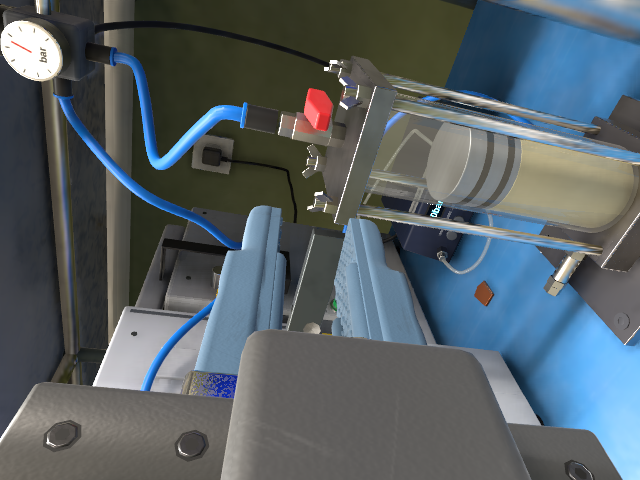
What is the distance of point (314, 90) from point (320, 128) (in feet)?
0.140

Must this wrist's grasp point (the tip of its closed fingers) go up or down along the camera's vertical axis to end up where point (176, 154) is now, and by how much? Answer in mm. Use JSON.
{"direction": "up", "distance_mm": 58}

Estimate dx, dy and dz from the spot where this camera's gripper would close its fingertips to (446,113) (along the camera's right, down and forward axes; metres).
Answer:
(0.070, -0.068, 0.072)

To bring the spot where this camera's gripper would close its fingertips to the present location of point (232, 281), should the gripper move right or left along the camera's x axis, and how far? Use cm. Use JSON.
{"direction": "left", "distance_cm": 1.8}

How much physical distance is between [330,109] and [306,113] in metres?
0.014

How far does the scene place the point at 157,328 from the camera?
1.511 feet

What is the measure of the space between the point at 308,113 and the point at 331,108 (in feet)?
0.040

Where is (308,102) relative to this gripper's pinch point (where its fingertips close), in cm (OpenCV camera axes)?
(-0.2, -7.4, 7.1)

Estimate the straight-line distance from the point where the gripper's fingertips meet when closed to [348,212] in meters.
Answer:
0.097

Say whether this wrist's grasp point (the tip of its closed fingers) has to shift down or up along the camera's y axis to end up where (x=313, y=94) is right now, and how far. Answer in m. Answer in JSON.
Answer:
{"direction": "up", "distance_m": 0.082}

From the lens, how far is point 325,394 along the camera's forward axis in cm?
4.8

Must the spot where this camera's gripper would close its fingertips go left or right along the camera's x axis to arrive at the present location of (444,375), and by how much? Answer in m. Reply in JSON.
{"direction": "right", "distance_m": 0.019}

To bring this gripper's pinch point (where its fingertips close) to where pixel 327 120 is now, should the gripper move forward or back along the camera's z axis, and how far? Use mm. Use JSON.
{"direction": "forward", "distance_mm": 59}

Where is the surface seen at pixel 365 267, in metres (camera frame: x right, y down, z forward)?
(0.013, 0.008, 0.128)

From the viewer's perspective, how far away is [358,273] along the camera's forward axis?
0.125m

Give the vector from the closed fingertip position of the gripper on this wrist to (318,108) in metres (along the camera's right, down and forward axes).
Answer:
(0.003, -0.068, 0.062)

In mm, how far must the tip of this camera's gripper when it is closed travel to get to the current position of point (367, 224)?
23

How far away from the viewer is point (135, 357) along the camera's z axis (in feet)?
1.390

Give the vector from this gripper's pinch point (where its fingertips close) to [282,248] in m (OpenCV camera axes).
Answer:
(-0.049, 0.010, 0.462)

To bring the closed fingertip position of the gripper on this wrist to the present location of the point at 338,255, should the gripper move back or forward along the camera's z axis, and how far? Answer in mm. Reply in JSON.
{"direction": "forward", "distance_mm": 124}
